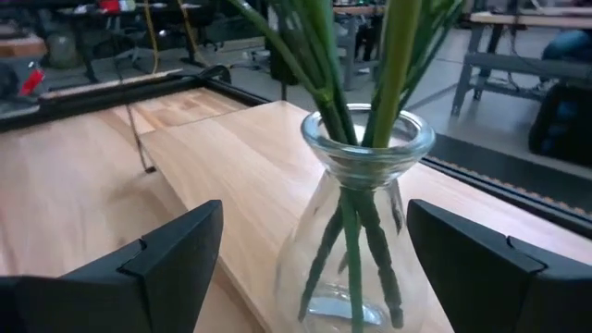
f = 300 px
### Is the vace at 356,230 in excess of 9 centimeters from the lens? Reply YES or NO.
YES

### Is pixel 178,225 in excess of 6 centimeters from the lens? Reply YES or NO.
YES

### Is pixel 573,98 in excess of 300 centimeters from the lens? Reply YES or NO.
NO

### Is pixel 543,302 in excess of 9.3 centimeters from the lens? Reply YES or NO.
NO

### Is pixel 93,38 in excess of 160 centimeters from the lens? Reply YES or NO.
YES

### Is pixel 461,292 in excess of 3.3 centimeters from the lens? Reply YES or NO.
YES

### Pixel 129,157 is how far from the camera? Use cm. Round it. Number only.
38

